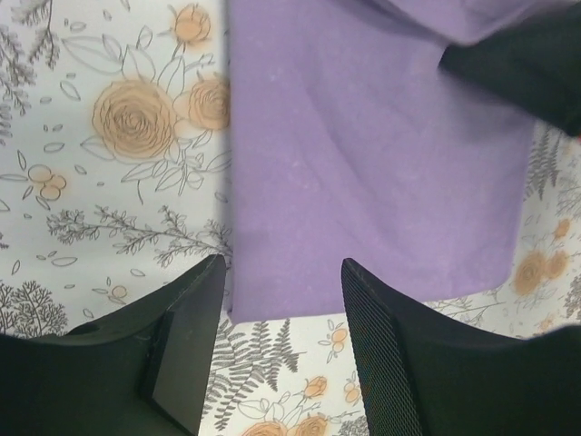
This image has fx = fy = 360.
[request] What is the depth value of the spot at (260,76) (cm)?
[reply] 19.5 cm
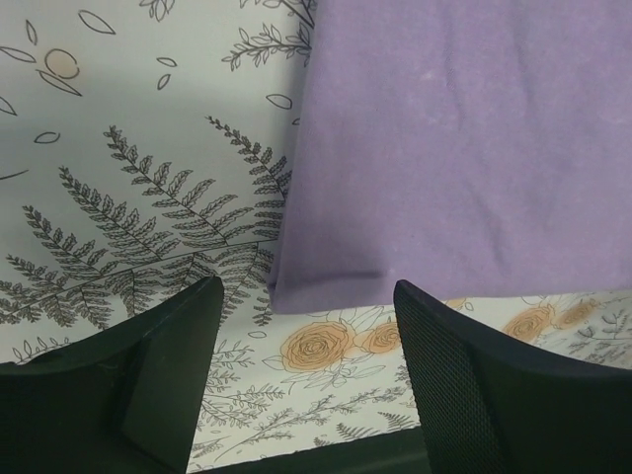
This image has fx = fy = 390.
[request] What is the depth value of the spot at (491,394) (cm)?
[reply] 6.8 cm
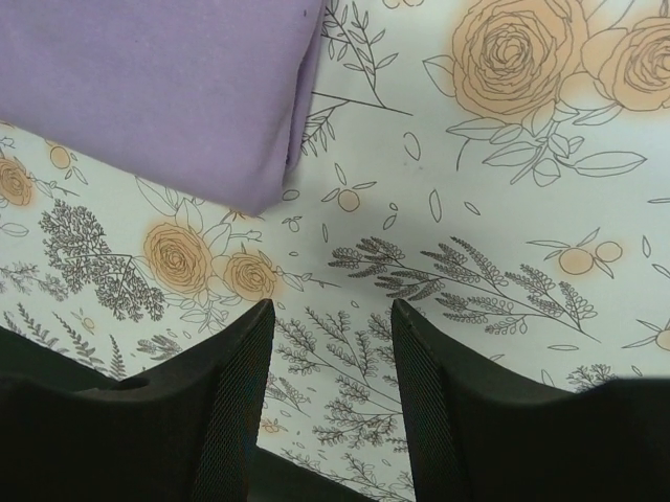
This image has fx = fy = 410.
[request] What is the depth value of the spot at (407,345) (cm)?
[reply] 11.5 cm
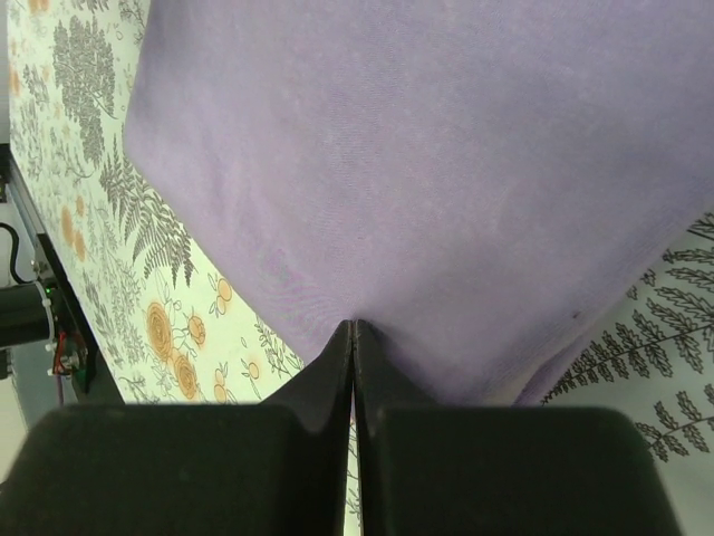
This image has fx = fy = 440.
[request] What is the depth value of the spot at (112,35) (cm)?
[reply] 28.3 cm
